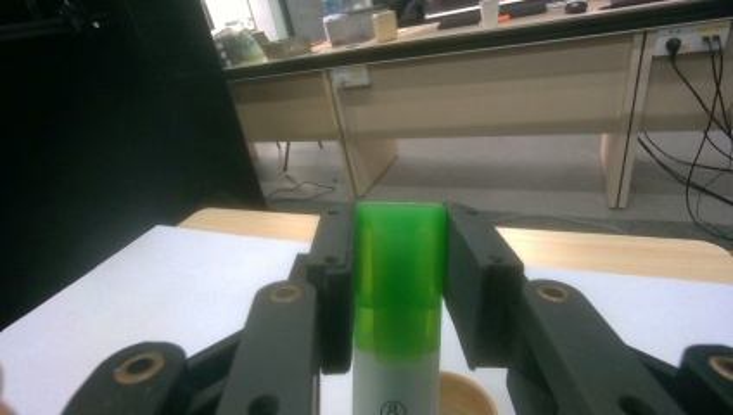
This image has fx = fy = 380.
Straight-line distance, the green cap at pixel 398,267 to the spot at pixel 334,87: 172 centimetres.
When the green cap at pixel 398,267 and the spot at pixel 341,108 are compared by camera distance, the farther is the spot at pixel 341,108.
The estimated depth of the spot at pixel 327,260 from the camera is 8 centimetres.
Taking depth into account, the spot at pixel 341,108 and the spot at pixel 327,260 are 178 centimetres apart.
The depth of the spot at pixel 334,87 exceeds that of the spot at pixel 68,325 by 124 centimetres.
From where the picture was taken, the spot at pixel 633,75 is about 126 centimetres away.
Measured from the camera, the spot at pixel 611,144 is 159 centimetres away.
